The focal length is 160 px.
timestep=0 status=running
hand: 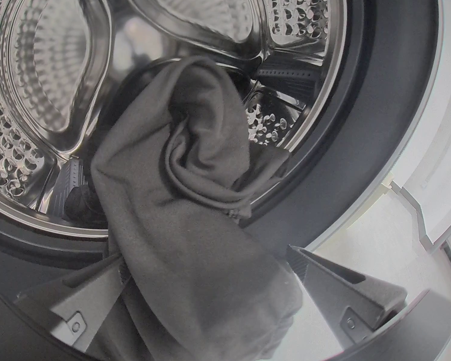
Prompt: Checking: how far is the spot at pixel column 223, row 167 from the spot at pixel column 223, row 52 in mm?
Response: 264

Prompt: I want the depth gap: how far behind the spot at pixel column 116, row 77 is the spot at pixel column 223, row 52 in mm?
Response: 68

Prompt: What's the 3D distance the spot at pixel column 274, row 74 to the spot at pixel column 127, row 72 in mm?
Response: 231

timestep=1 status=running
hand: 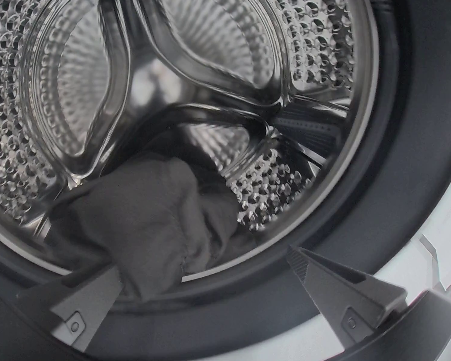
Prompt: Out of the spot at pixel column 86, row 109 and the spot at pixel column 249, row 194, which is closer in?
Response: spot at pixel column 86, row 109

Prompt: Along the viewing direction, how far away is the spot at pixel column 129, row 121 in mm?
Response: 202

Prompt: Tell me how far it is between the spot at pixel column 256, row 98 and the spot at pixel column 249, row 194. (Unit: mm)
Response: 192

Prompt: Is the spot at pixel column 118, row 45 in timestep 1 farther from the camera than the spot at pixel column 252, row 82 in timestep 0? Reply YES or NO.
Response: NO.

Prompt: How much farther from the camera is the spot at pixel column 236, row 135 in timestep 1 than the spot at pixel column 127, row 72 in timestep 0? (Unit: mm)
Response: 147

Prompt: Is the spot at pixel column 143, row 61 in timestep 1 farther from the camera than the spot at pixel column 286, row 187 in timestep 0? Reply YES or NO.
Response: YES.

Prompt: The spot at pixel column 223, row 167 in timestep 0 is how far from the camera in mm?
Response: 100

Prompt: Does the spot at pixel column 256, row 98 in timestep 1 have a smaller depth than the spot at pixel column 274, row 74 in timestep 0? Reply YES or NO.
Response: NO.

